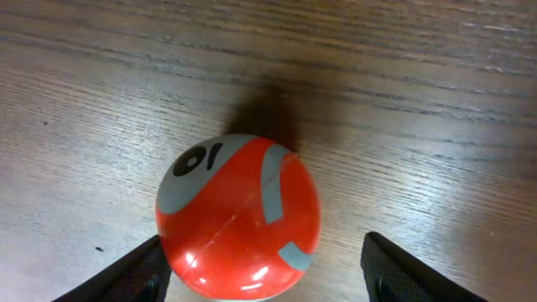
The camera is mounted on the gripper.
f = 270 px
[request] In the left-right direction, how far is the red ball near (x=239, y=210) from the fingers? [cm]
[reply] Left by 0.8 centimeters
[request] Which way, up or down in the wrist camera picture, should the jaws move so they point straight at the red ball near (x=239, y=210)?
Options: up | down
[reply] up
